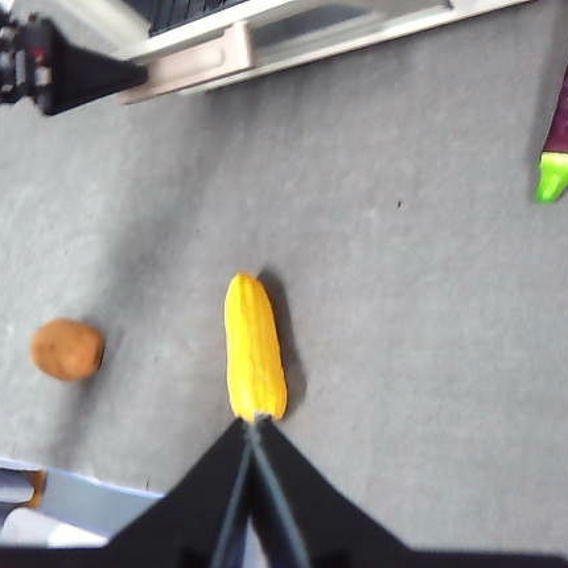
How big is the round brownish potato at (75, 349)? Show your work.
Real span ≈ 7.2 cm
Edges: (31, 349), (103, 349)
Apparent span = 103 - 31 = 72 px
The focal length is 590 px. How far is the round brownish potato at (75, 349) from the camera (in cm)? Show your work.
Distance = focal length * real span / apparent span = 590 * 7.2 / 72 = 59.0 cm
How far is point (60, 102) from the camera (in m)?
0.449
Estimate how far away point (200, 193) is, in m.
0.612
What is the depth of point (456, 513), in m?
0.382
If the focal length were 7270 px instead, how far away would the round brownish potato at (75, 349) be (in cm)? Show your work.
Distance = focal length * real span / apparent span = 7270 * 7.2 / 72 = 727.0 cm
